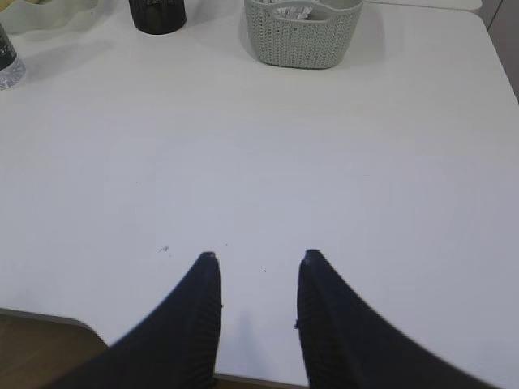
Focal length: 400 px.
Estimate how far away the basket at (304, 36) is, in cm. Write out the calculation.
Real size ~ 13.4 cm
Opposite edges: (248, 34), (353, 34)
Size in the image = 353 - 248 = 105 px
Depth = focal length * real size / size in the image = 400 * 13.4 / 105 = 51.0 cm
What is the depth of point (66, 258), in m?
0.361
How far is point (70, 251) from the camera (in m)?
0.365
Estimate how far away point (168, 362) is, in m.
0.066
